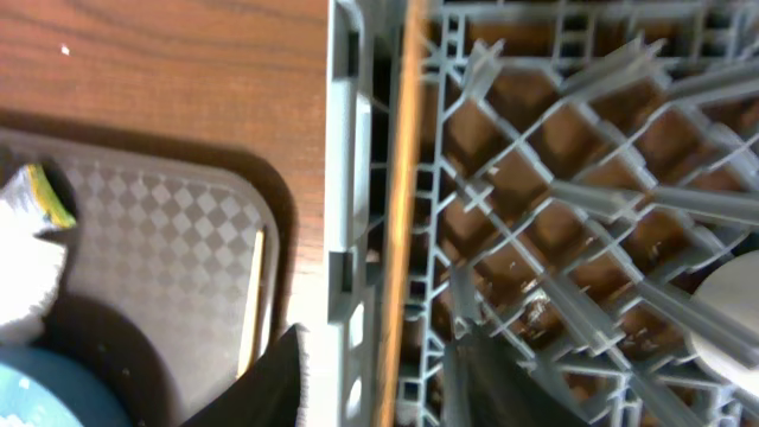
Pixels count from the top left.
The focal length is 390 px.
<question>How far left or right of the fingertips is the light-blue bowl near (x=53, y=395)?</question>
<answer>20.8 centimetres to the left, more or less.</answer>
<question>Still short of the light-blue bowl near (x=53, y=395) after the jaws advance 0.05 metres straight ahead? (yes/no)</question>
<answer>yes</answer>
